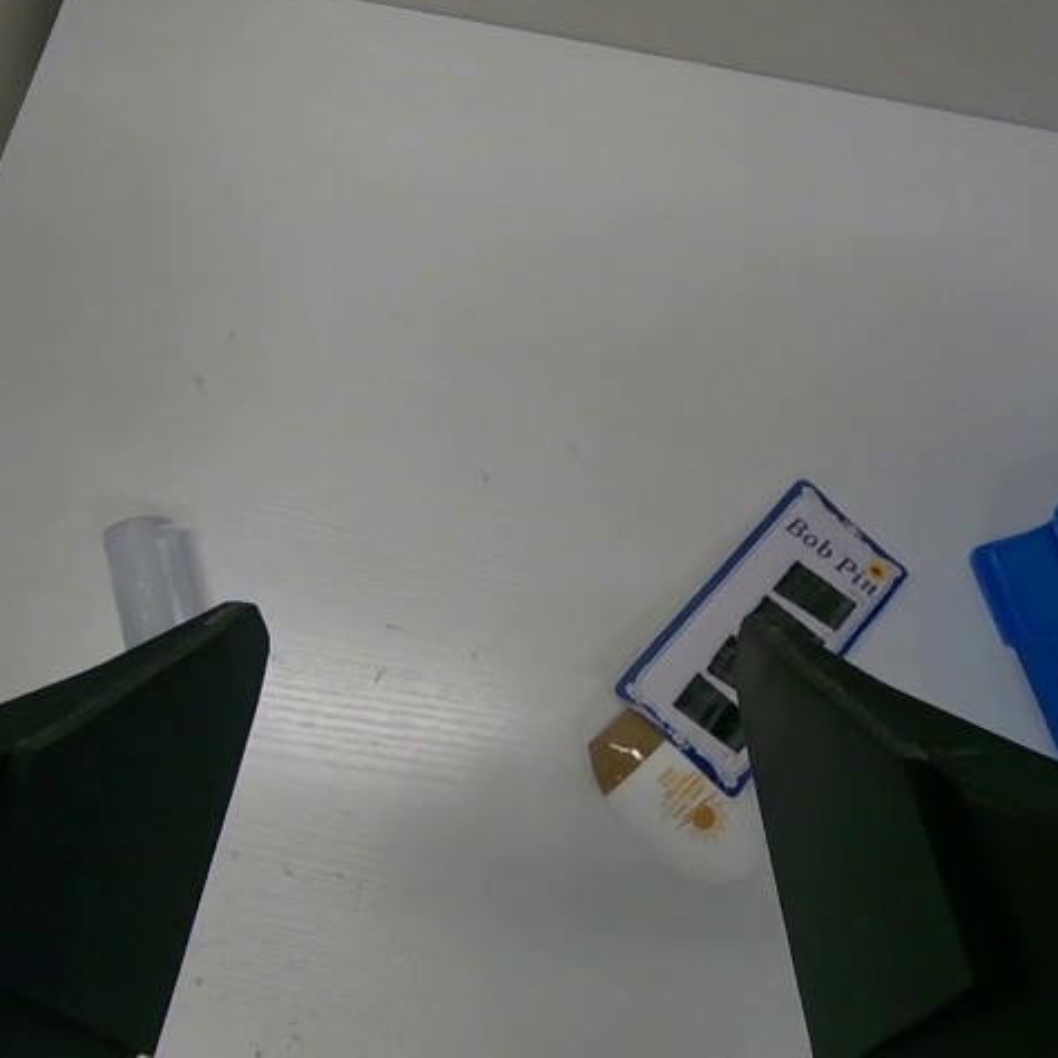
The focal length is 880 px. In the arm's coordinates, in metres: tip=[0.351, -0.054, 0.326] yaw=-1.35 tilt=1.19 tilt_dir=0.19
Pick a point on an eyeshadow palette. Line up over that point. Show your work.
Eyeshadow palette: at (813, 592)
Going straight down, the gripper lands at: (467, 746)
Gap right in the image ≈ 0.182 m
Gap up in the image ≈ 0.081 m
Image right, in the arm's axes = (cos(yaw), sin(yaw)) = (cos(-1.35), sin(-1.35)) = (0.219, -0.976)
Image up, in the arm's axes = (-sin(yaw), cos(yaw)) = (0.976, 0.219)
Move = gap right * image right + gap up * image up = 0.182 * (0.219, -0.976) + 0.081 * (0.976, 0.219) = (0.119, -0.160) m
Target = tip + move = (0.351, -0.054) + (0.119, -0.160) = (0.470, -0.214) m
Distance to move = sqrt(0.119^2 + (-0.160)^2) = 0.199 m
Lined up already (within 0.02 m)? 0.199 >= 0.02, so no
